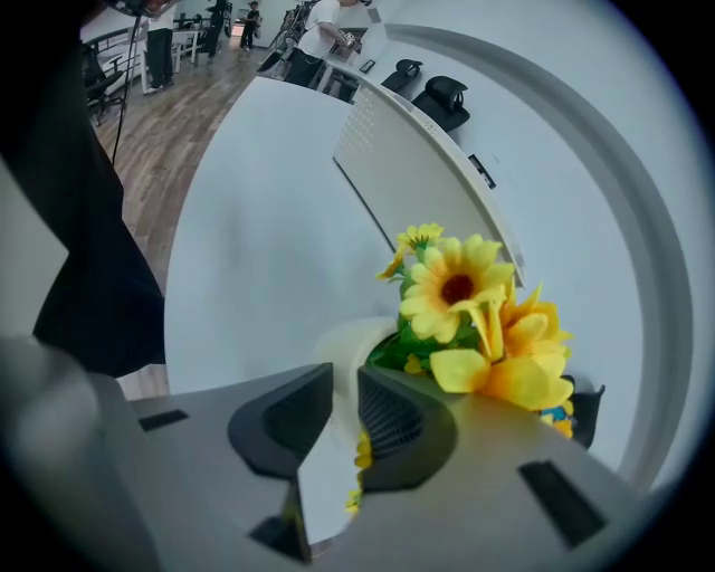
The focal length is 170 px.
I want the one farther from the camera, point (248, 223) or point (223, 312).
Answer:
Point (248, 223).
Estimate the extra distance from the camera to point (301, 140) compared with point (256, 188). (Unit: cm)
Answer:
Roughly 5.7 centimetres.
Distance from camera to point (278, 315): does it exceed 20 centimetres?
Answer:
No.
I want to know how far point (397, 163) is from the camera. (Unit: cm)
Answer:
Roughly 16.5 centimetres.
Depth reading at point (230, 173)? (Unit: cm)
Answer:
Roughly 16.1 centimetres.
